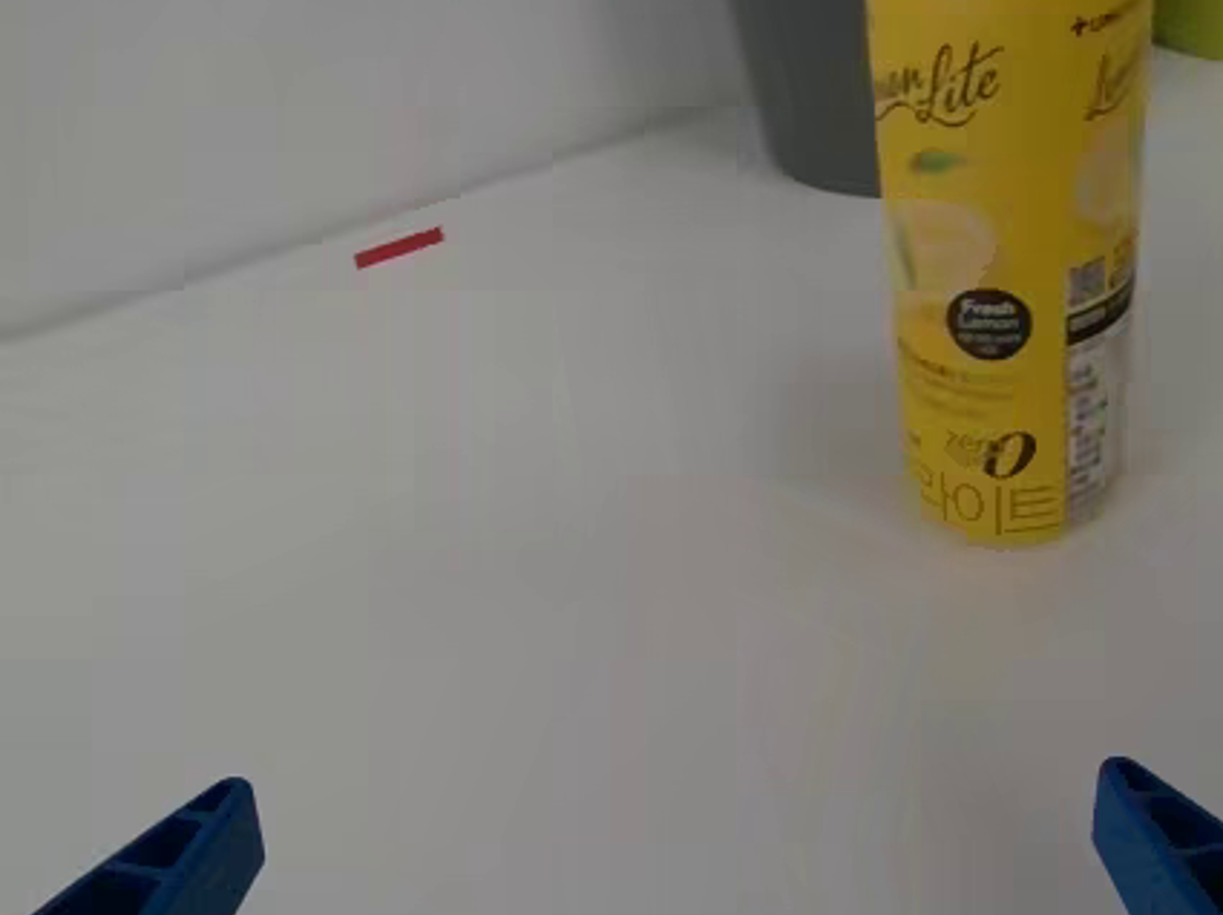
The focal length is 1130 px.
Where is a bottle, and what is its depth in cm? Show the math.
Pixel: (1008, 35)
Endpoints: (876, 110), (1140, 110)
Size in pixels = 1140 - 876 = 264 px
Actual size ≈ 5.9 cm
Depth = focal length × actual size / size in pixels = 1130 × 5.9 / 264 = 25.3 cm
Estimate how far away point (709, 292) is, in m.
0.480
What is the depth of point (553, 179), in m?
0.600
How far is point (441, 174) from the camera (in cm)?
60.3
